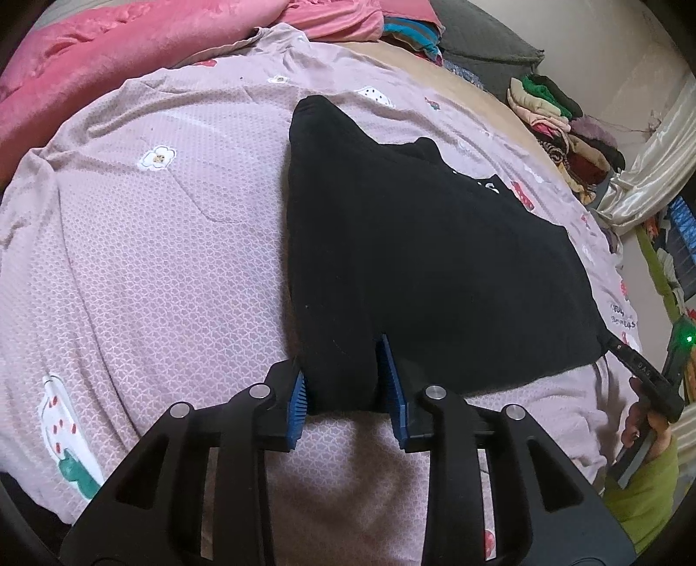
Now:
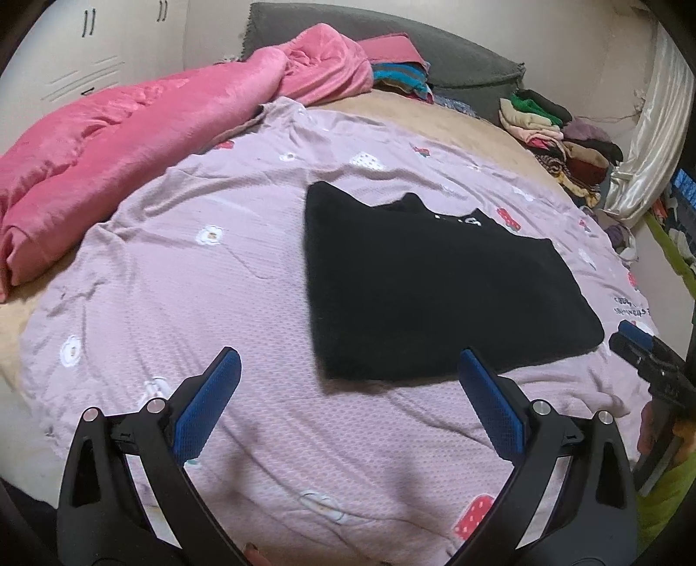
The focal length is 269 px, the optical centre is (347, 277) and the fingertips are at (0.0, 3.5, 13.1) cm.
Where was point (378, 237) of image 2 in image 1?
[388, 181]
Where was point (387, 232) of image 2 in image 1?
[400, 177]
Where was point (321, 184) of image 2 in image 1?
[320, 99]
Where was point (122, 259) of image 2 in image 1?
[44, 192]
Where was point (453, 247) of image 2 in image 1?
[469, 214]
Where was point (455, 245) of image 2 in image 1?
[472, 212]
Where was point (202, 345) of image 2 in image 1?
[113, 325]
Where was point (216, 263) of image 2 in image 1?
[156, 196]
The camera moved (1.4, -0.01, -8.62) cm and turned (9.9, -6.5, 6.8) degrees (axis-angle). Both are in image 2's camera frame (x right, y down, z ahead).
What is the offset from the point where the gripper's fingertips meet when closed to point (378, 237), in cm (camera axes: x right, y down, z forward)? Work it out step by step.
In image 1: (388, 181)
Lens distortion: small
Corrected for the turn = (388, 181) rotated by (-9.9, 6.5, -6.8) degrees = (408, 224)
Parallax in x = 408 - 378 = 30 px
Pixels from centre = 408 - 347 = 61 px
Depth = (focal length × move right - pixels from centre × move ahead) / parallax = (269 × 1.4 - 61 × (-8.62)) / 30 = (376.6 - (-525.82)) / 30 = 902.42 / 30 = 30.1 cm
Right of the camera = (x - centre x) × depth / focal length = (378 - 347) × 30.1 / 269 = 3.5 cm
Down from the camera = (y - centre y) × depth / focal length = (237 - 277) × 30.1 / 269 = -4.5 cm
From the fingertips = (right, down, depth) - fingertips = (3.5, -4.5, 30.1) - (0.0, 3.5, 13.1) = (3.5, -8.0, 17.0) cm
Between the fingers? no
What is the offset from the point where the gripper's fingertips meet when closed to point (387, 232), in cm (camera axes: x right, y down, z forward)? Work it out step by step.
In image 1: (400, 177)
Lens distortion: small
Corrected for the turn = (400, 177) rotated by (-9.9, 6.5, -6.8) degrees = (420, 218)
Parallax in x = 420 - 387 = 33 px
Pixels from centre = 420 - 347 = 73 px
Depth = (focal length × move right - pixels from centre × move ahead) / parallax = (269 × 1.4 - 73 × (-8.62)) / 33 = (376.6 - (-629.26)) / 33 = 1005.86 / 33 = 30.5 cm
Right of the camera ≈ 4.7 cm
Down from the camera ≈ -5.2 cm
From the fingertips = (right, down, depth) - fingertips = (4.7, -5.2, 30.5) - (0.0, 3.5, 13.1) = (4.7, -8.7, 17.4) cm
Between the fingers? no
